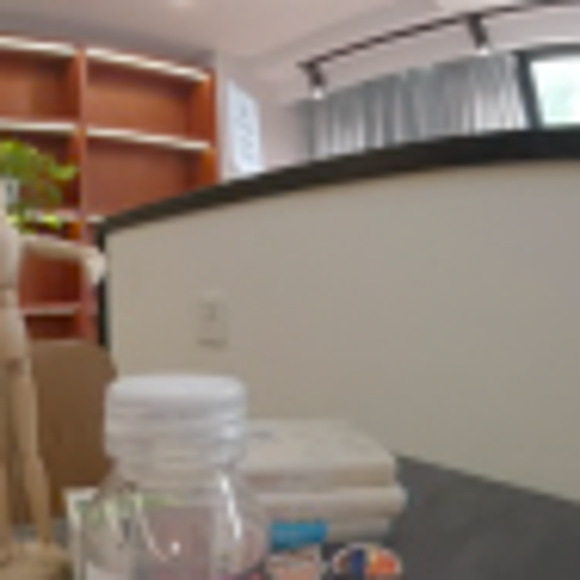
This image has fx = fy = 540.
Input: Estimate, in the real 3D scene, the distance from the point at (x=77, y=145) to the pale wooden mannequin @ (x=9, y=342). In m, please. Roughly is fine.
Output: My estimate is 2.3 m.
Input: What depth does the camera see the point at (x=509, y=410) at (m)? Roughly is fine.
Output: Approximately 0.6 m.
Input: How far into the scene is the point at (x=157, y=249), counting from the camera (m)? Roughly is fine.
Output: It's about 1.2 m away.
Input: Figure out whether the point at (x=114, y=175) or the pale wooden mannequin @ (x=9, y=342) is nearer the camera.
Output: The pale wooden mannequin @ (x=9, y=342), it seems.
